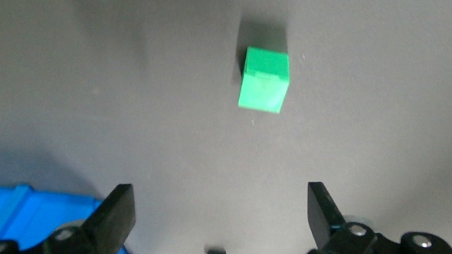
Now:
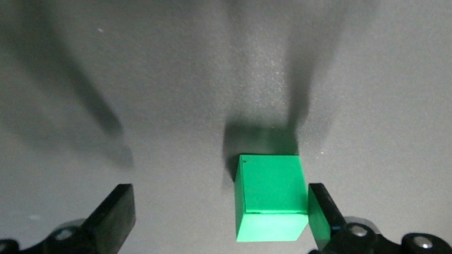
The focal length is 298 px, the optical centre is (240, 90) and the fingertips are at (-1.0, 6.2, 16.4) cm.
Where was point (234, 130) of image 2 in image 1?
[246, 25]
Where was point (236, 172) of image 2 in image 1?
[244, 62]
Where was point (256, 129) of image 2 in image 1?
[260, 27]
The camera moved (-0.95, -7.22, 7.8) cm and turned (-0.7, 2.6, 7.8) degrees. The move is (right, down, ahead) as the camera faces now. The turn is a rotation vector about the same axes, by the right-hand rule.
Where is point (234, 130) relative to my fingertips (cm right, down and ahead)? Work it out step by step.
Match in image 1: (246, 25)
Lens distortion: small
With the camera's turn undone = (246, 25) rotated by (0.7, -2.6, -7.8) degrees = (223, 22)
Disparity in y = 22 - 130 = -108 px
Pixels from centre = 22 - 90 = -68 px
Depth = (focal length * move down - pixels from centre * move ahead) / disparity = (298 * (-7.22) - (-68) * 7.8) / (-108) = (-2151.56 - (-530.4)) / (-108) = -1621.16 / (-108) = 15.0 cm
Right of the camera = (x - centre x) * depth / focal length = (234 - 240) * 15.0 / 298 = -0.3 cm
Down from the camera = (y - centre y) * depth / focal length = (130 - 90) * 15.0 / 298 = 2.0 cm
Offset = (right, down, depth) - fingertips = (-0.3, 2.0, 15.0) - (-1.0, 6.2, 16.4) = (0.7, -4.2, -1.4) cm
Between the fingers? no
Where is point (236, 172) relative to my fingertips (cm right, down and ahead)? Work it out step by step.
Match in image 1: (244, 62)
Lens distortion: small
With the camera's turn undone = (244, 62) rotated by (0.7, -2.6, -7.8) degrees = (226, 59)
Disparity in y = 59 - 172 = -113 px
Pixels from centre = 59 - 90 = -31 px
Depth = (focal length * move down - pixels from centre * move ahead) / disparity = (298 * (-7.22) - (-31) * 7.8) / (-113) = (-2151.56 - (-241.8)) / (-113) = -1909.76 / (-113) = 16.9 cm
Right of the camera = (x - centre x) * depth / focal length = (236 - 240) * 16.9 / 298 = -0.2 cm
Down from the camera = (y - centre y) * depth / focal length = (172 - 90) * 16.9 / 298 = 4.7 cm
Offset = (right, down, depth) - fingertips = (-0.2, 4.7, 16.9) - (-1.0, 6.2, 16.4) = (0.8, -1.5, 0.5) cm
Between the fingers? maybe
